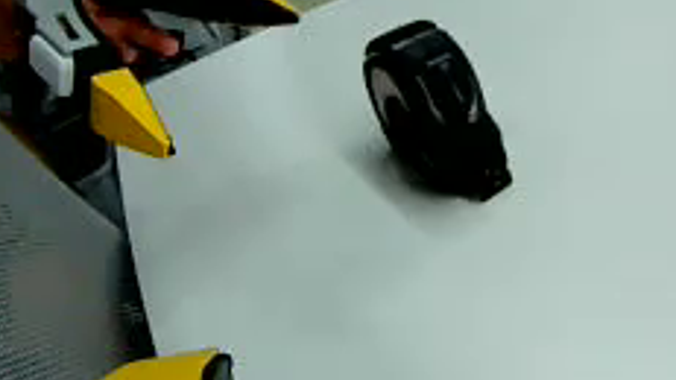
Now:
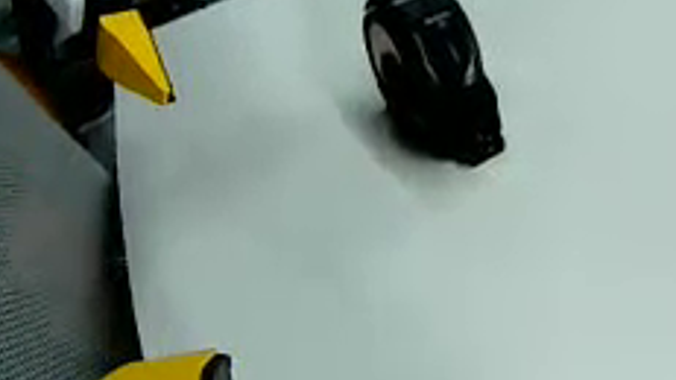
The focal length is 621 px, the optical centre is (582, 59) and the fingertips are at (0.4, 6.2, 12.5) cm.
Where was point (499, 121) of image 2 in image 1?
[505, 155]
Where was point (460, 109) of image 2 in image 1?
[466, 146]
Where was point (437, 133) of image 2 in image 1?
[445, 170]
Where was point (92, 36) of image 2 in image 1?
[84, 96]
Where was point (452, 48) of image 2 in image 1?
[455, 88]
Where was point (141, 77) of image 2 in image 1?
[139, 132]
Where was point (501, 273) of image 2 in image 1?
[516, 300]
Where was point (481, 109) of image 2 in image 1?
[487, 145]
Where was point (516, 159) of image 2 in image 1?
[523, 191]
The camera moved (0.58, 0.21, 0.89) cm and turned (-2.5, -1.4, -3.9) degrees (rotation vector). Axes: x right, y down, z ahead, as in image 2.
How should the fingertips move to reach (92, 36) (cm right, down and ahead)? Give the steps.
Same point in image 1: (84, 96)
Lens distortion: too large to triangulate
Depth by eye ≈ 21.1 cm
Right of the camera ≈ -21.6 cm
Down from the camera ≈ -1.0 cm
Offset = (right, down, depth) − fingertips = (-21.6, -1.0, 21.1) − (0.4, 6.2, 12.5) = (-22.0, -7.2, 8.6) cm
Would the fingertips close on that exact spot? no
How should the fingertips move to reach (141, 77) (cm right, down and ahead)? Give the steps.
Same point in image 1: (139, 132)
Lens distortion: too large to triangulate
Depth by eye ≈ 21.2 cm
Right of the camera ≈ -18.4 cm
Down from the camera ≈ 0.7 cm
Offset = (right, down, depth) − fingertips = (-18.4, 0.7, 21.2) − (0.4, 6.2, 12.5) = (-18.8, -5.5, 8.7) cm
Would the fingertips close on that exact spot? no
